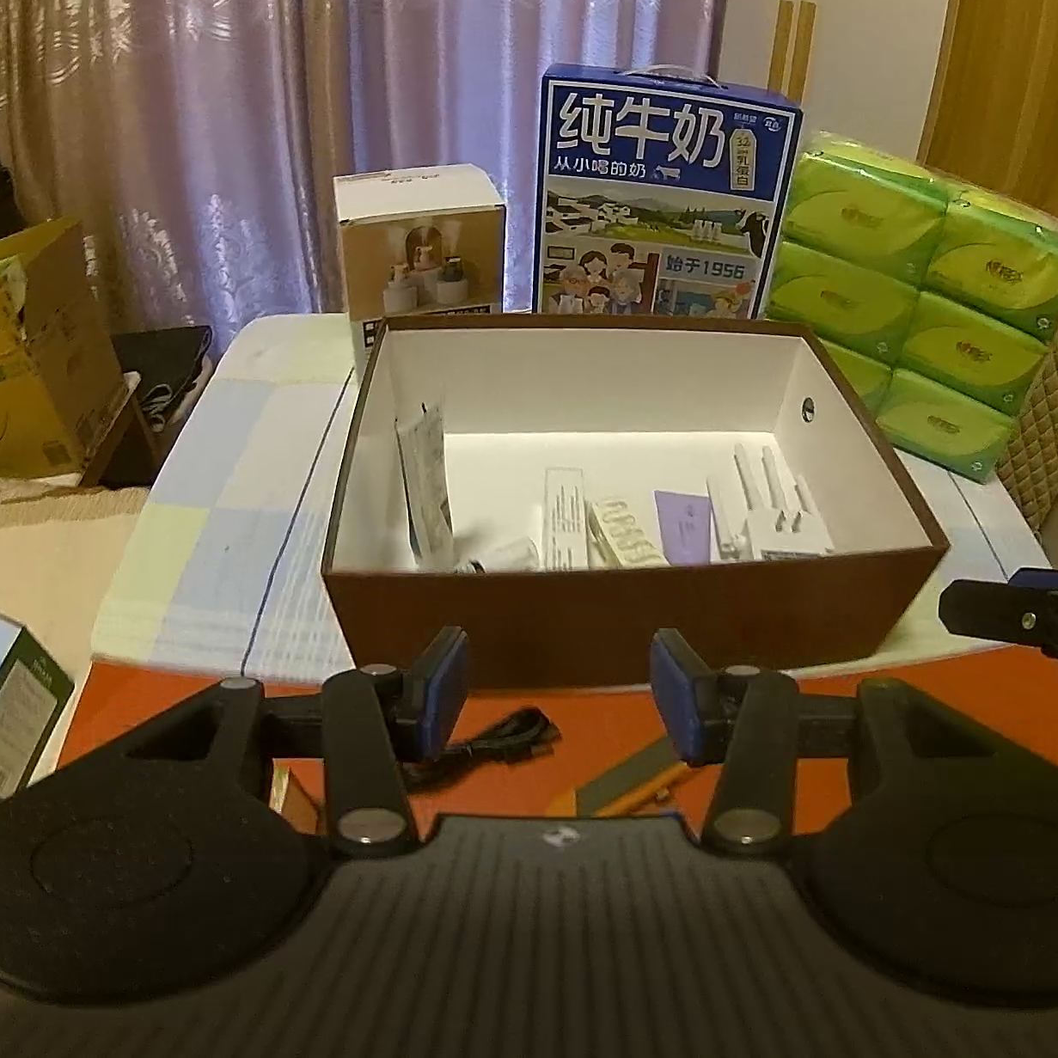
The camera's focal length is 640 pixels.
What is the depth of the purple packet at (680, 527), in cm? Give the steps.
True span ~ 3.9 cm
Edge pixels: (659, 528), (712, 526)
Apparent span = sqrt((712 - 659)**2 + (528 - 526)**2) = 53 px
Depth = focal length * true span / apparent span = 640 * 3.9 / 53 = 47.1 cm
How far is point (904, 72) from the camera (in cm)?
56.0
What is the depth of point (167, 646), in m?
0.366
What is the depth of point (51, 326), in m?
0.797
